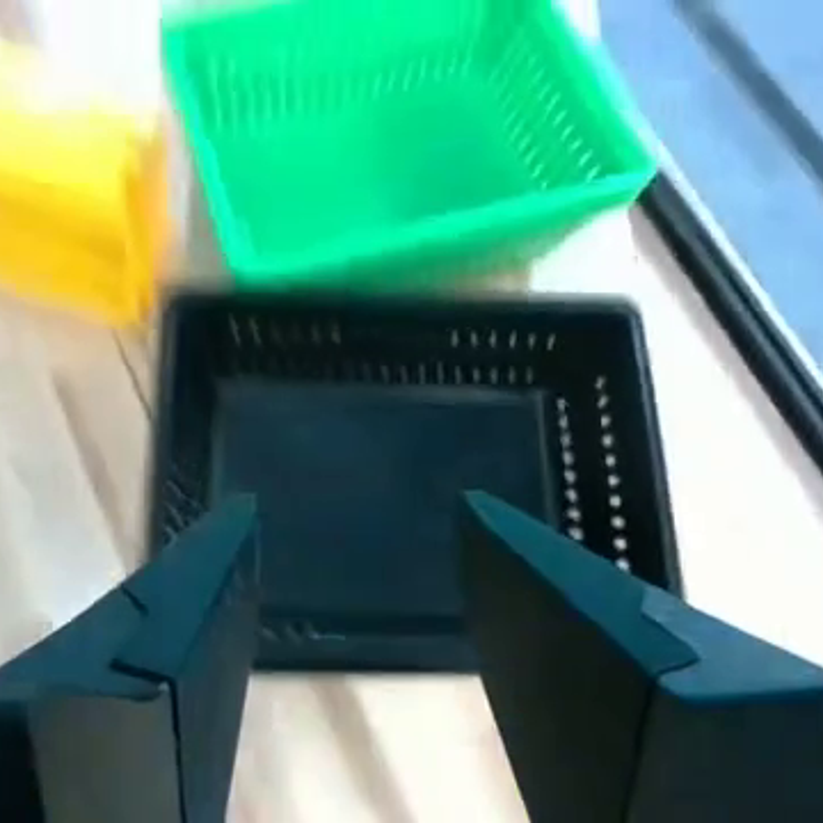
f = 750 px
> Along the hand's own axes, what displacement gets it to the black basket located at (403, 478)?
1.0 in to the right; 2.5 in down; 6.0 in forward.
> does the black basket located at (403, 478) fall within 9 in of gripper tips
Yes.
